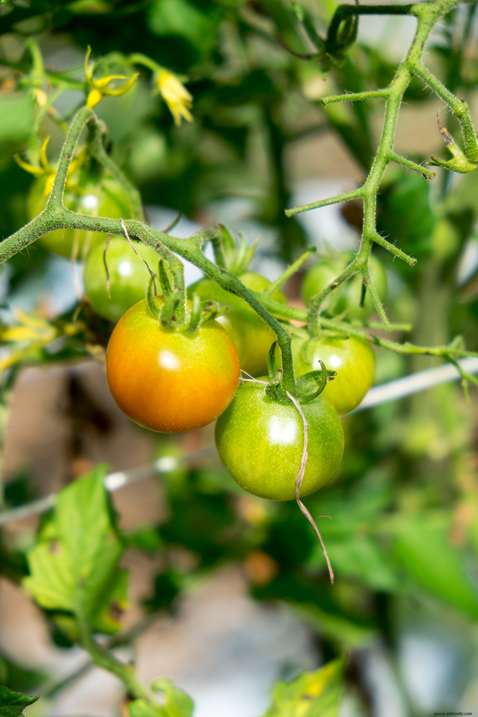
Camera-to-dry twine near (301, 473) range?
(A) 8.0 centimetres
(B) 15.5 centimetres
(C) 4.1 centimetres
(D) 29.9 centimetres
D
How far does the camera sit from the green tomato near (277, 443)?
(A) 30.2 centimetres
(B) 93.9 centimetres
(C) 64.4 centimetres
(D) 44.1 centimetres
A
What's the camera depth reading for the ripening orange tomato near (170, 371)?
(A) 15.4 centimetres
(B) 54.4 centimetres
(C) 8.2 centimetres
(D) 28.9 centimetres
D
Along the camera's depth axis, how much farther is point (85, 513) than point (201, 375)?
(A) 15.9 centimetres
(B) 10.6 centimetres
A
Looking at this photo, what's the depth of the tomato cluster near (216, 355)?
(A) 29.3 centimetres
(B) 63.5 centimetres
A
Estimate how far the tomato cluster near (216, 355) lies from the ripening orange tomato near (170, 371) in the physical scene.
1.6 centimetres
Along the viewing direction, how far away is point (166, 393)?
(A) 29.0 centimetres
(B) 45.2 centimetres
(C) 70.2 centimetres
(D) 18.7 centimetres
A
How far does the camera sit from point (110, 294)?
(A) 16.0 centimetres
(B) 34.5 centimetres
(C) 160.6 centimetres
(D) 74.4 centimetres
B
